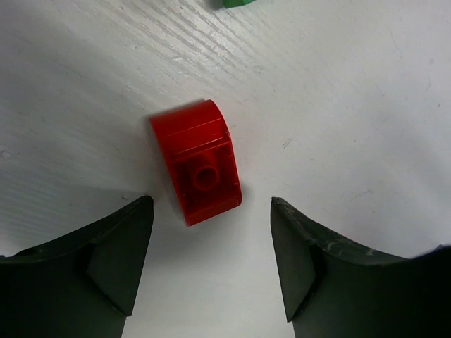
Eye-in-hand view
the red curved lego width	3 centimeters
the red curved lego maximum length	6 centimeters
